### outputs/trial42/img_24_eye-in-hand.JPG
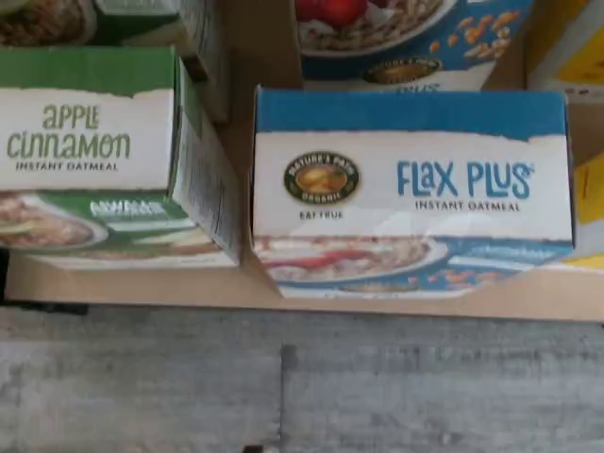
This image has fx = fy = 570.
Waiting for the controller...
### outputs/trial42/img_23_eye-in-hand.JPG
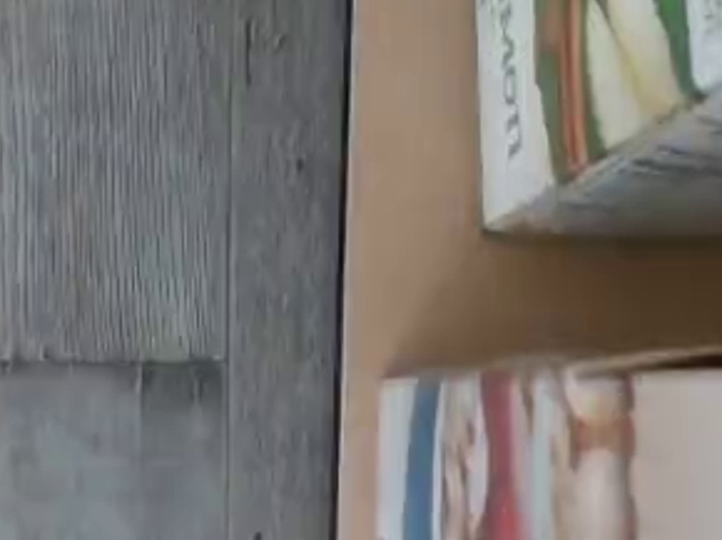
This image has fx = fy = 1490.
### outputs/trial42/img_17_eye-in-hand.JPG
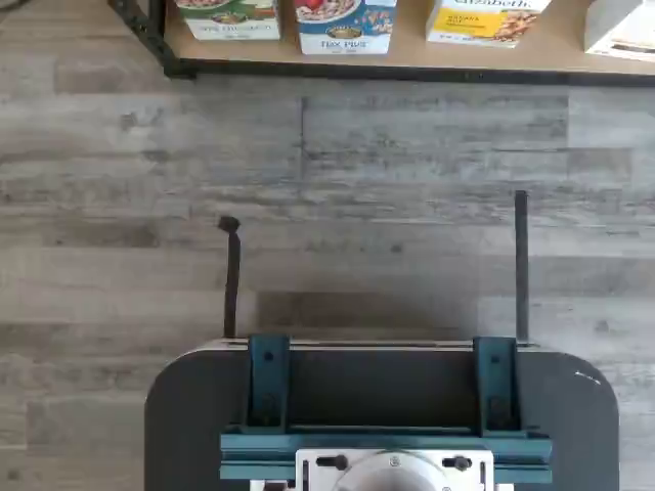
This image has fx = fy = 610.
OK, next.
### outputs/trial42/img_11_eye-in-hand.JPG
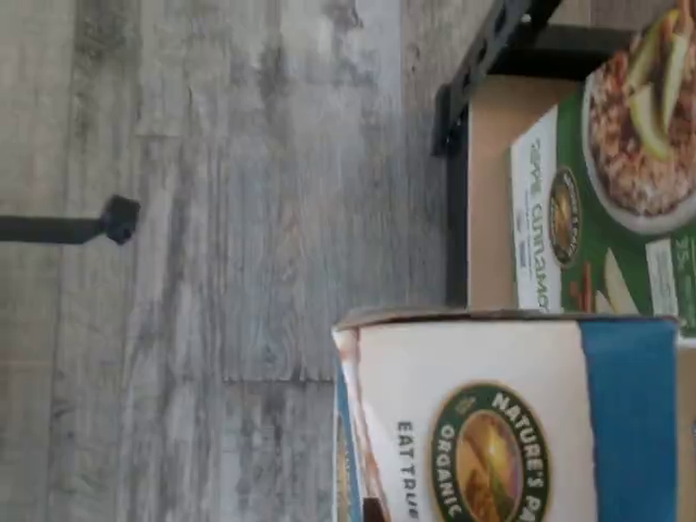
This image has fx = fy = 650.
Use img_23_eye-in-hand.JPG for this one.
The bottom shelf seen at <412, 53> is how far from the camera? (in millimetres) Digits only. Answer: 330
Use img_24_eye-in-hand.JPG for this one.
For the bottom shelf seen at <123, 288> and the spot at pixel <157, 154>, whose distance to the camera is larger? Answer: bottom shelf seen at <123, 288>
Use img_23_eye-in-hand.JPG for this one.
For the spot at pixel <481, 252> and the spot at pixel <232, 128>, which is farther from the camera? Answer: spot at pixel <232, 128>
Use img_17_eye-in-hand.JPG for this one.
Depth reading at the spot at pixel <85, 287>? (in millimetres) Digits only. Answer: 991
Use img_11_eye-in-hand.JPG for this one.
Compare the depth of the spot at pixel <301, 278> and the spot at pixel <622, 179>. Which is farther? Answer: spot at pixel <301, 278>
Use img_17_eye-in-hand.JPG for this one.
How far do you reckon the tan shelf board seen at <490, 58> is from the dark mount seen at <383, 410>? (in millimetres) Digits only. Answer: 549
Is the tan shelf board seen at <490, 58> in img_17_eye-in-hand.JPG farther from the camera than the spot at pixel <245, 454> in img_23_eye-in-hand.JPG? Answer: yes
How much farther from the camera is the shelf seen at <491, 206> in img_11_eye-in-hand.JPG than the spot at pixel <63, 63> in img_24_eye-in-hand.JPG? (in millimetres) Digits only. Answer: 185
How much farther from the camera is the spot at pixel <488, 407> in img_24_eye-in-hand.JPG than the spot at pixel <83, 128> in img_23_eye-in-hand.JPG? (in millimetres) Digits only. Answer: 70
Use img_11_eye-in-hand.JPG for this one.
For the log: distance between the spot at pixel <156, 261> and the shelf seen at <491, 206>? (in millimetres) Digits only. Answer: 240
